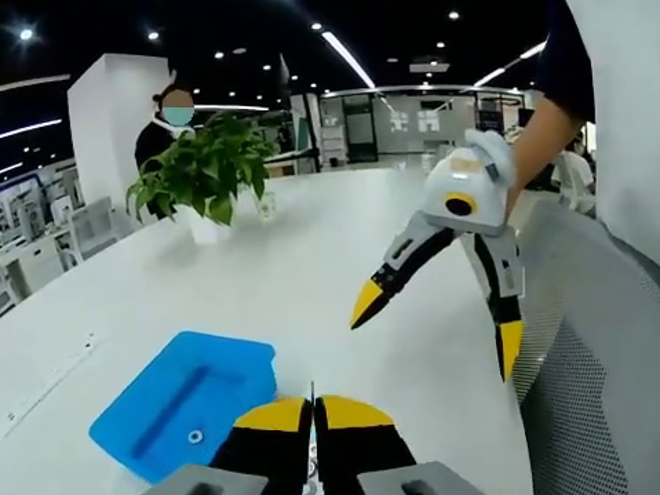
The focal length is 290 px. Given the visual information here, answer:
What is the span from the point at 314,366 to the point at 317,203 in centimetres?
77.4

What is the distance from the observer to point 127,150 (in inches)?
97.50

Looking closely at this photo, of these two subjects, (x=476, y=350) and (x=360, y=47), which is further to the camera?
(x=360, y=47)

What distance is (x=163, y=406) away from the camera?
231 mm

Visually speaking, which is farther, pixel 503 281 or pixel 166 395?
pixel 166 395

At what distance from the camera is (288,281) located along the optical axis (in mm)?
488

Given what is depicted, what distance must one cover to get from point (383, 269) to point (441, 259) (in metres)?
0.277

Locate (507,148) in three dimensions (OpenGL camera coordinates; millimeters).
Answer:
(144, 81, -193)

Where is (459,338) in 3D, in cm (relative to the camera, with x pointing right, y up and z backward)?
(15.5, -10.5, -30.8)

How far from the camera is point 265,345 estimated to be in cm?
25.9

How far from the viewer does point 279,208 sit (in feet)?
3.330

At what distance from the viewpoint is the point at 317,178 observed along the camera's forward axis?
5.362 feet

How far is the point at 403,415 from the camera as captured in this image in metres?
0.223

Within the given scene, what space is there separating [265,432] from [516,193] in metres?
0.311

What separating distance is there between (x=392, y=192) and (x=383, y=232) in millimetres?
449

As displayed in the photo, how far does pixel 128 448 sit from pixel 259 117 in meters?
6.040

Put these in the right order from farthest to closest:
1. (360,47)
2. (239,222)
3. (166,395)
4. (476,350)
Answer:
(360,47), (239,222), (476,350), (166,395)

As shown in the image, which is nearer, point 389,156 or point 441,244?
point 441,244

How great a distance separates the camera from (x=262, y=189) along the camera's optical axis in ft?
2.458

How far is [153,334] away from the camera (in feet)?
1.201

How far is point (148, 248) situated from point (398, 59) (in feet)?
18.322

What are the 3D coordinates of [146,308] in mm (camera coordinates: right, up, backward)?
(-329, -106, -440)

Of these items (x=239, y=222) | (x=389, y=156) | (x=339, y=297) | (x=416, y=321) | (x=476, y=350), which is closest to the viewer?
(x=476, y=350)
